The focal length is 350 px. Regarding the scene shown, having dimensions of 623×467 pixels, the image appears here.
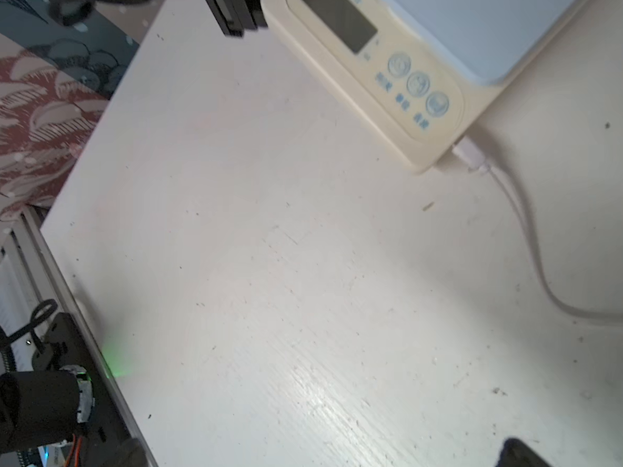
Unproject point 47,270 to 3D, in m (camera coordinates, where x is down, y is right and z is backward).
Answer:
(0.046, -0.338, -0.460)

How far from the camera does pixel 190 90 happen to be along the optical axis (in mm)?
396

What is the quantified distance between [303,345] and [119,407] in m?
0.21

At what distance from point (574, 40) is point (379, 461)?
0.26m

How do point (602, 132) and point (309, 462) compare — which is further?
point (309, 462)

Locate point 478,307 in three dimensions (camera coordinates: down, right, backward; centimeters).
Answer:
(4.1, 9.8, -20.3)

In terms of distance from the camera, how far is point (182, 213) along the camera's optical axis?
35.4cm

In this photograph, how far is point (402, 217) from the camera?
0.24m

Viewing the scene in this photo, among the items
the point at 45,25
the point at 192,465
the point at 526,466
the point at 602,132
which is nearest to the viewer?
the point at 526,466

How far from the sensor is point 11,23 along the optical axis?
437 millimetres

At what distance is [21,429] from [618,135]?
1.510 feet

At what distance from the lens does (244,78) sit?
357 mm

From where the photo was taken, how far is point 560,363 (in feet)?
0.58

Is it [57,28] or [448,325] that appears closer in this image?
[448,325]

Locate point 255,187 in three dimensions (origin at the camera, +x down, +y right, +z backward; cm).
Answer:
(-3.7, -4.8, -31.4)

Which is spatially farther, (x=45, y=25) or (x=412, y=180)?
(x=45, y=25)

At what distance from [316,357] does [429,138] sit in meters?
0.15

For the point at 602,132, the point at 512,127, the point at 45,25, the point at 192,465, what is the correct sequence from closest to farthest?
the point at 602,132 → the point at 512,127 → the point at 192,465 → the point at 45,25

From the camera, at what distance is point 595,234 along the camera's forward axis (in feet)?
0.60

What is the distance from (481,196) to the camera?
0.713ft

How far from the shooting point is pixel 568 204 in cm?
19.4

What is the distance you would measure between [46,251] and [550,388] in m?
0.55

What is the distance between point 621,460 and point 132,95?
53.8 cm
